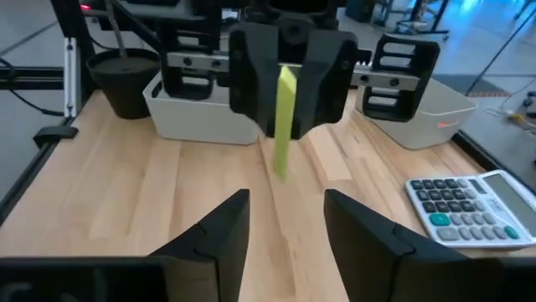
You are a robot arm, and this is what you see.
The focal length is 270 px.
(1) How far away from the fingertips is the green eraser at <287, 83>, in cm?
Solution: That's about 4.6 cm.
